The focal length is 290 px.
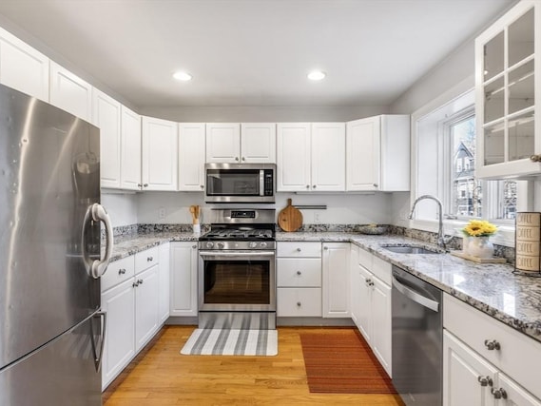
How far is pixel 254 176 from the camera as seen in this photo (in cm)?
317

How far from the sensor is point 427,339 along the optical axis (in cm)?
142

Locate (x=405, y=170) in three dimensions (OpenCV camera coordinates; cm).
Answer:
(139, -33, 296)

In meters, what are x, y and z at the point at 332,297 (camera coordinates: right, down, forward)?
(0.63, 0.95, 2.94)

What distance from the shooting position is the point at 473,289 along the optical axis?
3.83 feet

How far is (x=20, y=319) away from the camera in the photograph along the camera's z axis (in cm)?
104

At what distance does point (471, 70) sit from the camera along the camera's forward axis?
2.01 metres

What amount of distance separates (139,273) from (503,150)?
8.20ft

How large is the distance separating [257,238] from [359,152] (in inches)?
56.0

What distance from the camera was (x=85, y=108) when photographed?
203 cm

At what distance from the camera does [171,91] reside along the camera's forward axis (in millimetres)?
3051

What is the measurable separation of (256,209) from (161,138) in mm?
1310

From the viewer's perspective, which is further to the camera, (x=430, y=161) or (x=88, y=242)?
(x=430, y=161)

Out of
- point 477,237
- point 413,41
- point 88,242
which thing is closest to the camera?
point 88,242

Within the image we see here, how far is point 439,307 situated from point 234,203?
98.9 inches

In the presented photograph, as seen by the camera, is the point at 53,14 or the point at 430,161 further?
the point at 430,161

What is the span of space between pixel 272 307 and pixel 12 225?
233cm

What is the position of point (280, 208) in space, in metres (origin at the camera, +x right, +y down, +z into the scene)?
(0.12, 0.07, 3.54)

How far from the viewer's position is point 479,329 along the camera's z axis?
1.05 metres

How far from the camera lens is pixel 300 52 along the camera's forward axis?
222 cm

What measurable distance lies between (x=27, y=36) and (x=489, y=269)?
3.21 m

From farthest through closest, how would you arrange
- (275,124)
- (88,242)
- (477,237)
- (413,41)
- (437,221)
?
(275,124)
(437,221)
(413,41)
(477,237)
(88,242)

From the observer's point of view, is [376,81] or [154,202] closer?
[376,81]
